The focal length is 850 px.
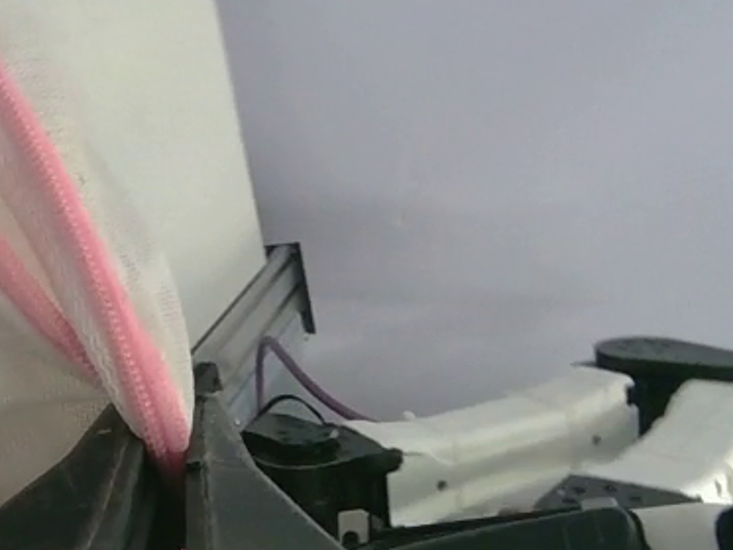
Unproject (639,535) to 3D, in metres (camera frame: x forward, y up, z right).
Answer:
(0.244, -0.071, 0.072)

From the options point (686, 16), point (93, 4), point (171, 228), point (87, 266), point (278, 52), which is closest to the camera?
point (87, 266)

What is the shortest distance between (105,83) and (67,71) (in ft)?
0.125

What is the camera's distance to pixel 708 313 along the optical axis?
73.6 centimetres

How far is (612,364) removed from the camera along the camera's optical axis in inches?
24.01

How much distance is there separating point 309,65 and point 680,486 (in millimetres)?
439

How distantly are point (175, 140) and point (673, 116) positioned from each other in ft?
1.197

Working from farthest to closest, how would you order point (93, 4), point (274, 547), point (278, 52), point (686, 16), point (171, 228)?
point (278, 52)
point (686, 16)
point (171, 228)
point (93, 4)
point (274, 547)

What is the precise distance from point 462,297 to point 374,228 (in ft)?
0.322

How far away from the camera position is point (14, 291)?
132 millimetres

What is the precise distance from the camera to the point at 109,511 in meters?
0.086

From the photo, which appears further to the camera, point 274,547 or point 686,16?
point 686,16

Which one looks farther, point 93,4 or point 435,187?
point 435,187

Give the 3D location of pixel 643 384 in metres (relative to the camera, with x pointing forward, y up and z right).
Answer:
(0.587, -0.071, 0.174)

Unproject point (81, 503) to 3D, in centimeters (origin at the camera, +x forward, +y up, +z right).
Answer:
(8.7, -2.5, -3.1)

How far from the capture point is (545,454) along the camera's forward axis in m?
0.541

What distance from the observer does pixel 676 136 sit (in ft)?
2.241

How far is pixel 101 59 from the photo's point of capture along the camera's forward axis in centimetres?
49.4

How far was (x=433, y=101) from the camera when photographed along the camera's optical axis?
2.317ft

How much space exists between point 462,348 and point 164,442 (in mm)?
693

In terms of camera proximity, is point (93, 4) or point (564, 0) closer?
point (93, 4)

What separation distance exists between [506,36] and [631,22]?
3.36 inches

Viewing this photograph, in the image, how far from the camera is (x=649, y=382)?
586mm
